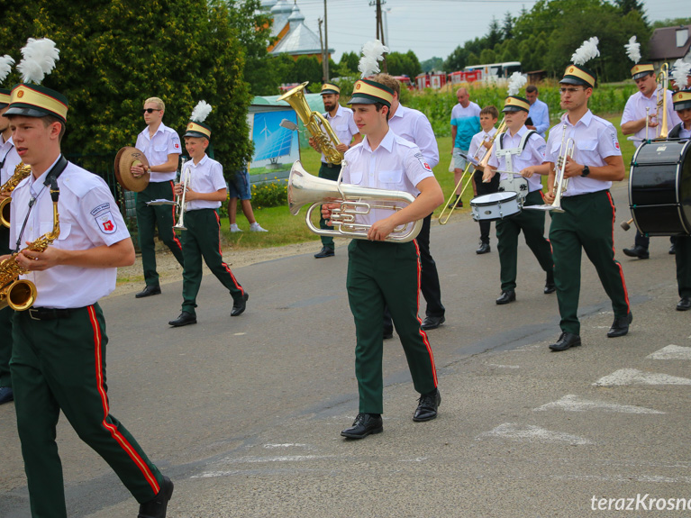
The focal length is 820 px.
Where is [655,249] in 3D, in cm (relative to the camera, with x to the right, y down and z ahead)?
(425, -12, 1128)

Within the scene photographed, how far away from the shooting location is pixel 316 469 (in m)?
4.55

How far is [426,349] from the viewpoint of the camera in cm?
522

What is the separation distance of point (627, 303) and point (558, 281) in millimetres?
805

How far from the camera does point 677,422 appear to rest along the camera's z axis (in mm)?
5012

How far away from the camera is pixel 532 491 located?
13.5 feet

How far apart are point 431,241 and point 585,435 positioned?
8.29m

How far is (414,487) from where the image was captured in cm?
424

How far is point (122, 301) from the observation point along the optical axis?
32.5ft

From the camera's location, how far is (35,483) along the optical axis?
364 cm

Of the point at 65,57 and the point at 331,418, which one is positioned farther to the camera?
the point at 65,57

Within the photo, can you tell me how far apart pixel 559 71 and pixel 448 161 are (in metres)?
53.7

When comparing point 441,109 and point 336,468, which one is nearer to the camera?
point 336,468

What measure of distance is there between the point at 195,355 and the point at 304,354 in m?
0.99

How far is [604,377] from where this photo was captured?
600cm

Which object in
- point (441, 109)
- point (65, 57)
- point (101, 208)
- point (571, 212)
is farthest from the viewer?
point (441, 109)

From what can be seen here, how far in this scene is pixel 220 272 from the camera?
864 cm

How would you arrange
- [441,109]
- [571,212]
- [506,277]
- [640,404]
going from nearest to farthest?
[640,404], [571,212], [506,277], [441,109]

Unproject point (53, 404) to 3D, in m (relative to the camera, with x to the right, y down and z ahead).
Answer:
(-1.34, 0.67, 3.74)

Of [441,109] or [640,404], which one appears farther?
[441,109]

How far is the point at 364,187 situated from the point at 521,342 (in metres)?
2.77

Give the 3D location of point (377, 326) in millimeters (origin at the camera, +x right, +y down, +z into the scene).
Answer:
(195, 417, 5065)

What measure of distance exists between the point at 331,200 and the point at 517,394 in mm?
1899
